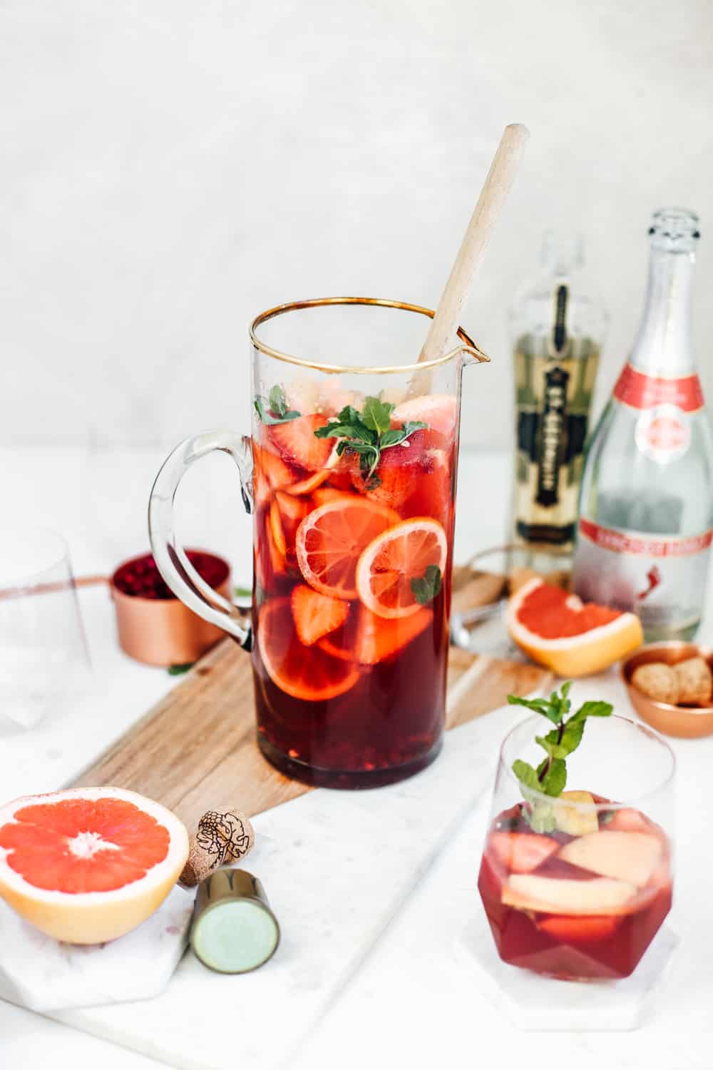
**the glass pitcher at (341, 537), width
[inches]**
7 inches.

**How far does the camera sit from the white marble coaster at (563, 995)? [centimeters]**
97 centimeters.

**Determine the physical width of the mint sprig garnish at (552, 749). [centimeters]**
4 centimeters.

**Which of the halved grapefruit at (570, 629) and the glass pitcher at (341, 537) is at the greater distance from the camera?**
The halved grapefruit.

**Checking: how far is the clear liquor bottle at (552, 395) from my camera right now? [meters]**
1.32 meters.

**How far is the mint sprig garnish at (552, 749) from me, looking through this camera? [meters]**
0.97 meters.

